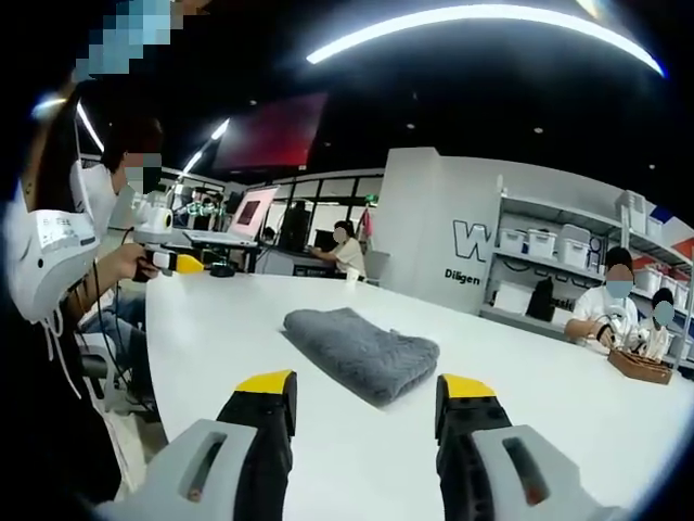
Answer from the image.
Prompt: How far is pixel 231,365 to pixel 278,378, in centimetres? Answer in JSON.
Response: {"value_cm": 22.3}

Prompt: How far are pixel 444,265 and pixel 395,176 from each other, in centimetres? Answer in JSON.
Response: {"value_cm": 141.5}

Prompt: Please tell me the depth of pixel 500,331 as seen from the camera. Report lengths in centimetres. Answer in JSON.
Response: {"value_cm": 78.3}

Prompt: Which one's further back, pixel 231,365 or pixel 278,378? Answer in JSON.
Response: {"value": "pixel 231,365"}

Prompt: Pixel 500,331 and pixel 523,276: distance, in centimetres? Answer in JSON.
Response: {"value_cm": 193.6}

